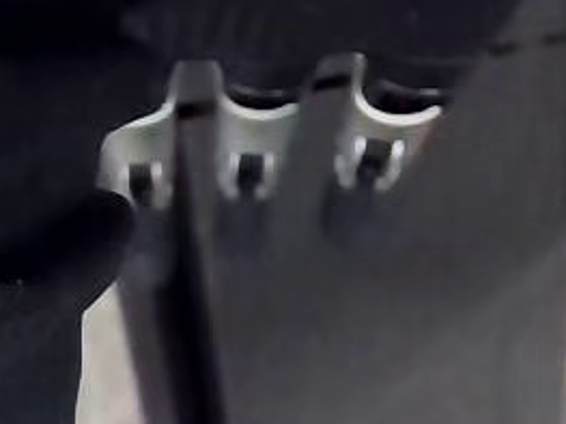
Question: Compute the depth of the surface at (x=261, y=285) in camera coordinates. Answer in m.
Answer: It's 0.286 metres away.

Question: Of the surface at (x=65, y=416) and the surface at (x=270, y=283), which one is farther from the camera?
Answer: It's the surface at (x=270, y=283).

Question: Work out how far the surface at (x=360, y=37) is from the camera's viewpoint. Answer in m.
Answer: It's roughly 0.085 metres from the lens.

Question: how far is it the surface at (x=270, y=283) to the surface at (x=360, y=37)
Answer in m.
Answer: About 0.213 metres apart.

